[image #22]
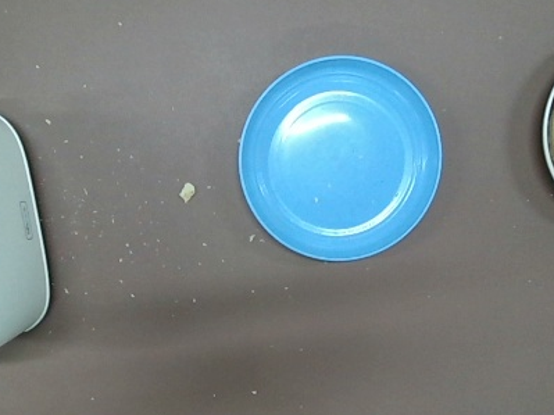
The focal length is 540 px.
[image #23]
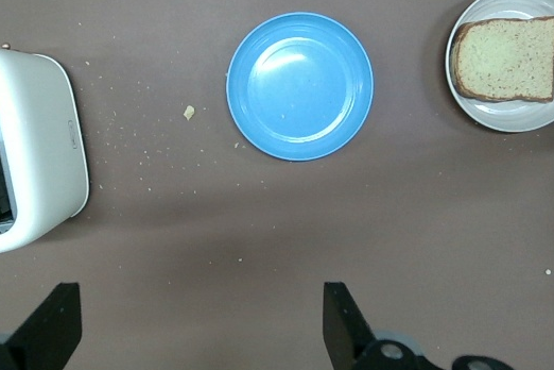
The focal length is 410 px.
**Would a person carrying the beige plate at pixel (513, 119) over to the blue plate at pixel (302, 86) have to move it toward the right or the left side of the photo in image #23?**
left

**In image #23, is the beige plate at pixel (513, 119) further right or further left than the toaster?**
right

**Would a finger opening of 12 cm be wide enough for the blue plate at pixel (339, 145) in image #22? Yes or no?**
no

